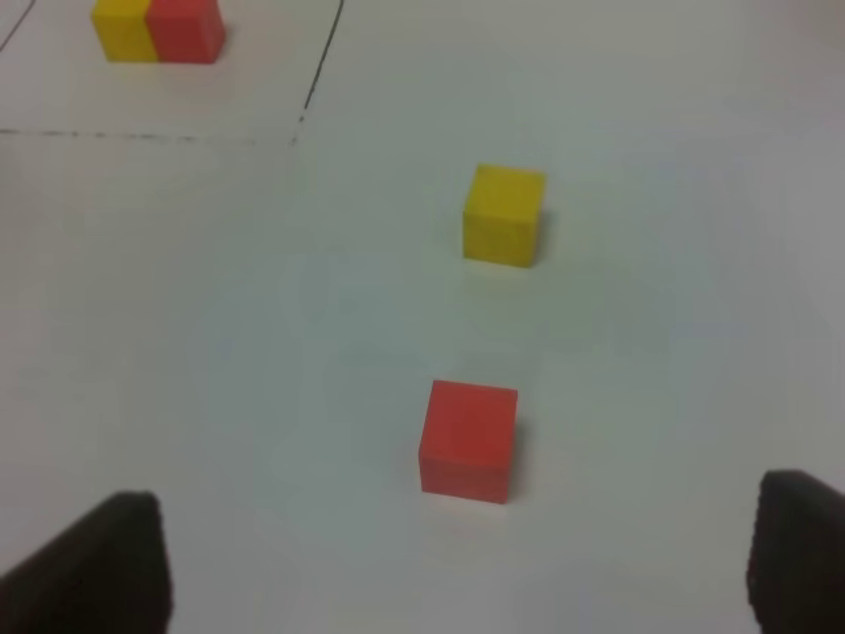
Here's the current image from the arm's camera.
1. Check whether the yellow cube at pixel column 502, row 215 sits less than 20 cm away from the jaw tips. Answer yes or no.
no
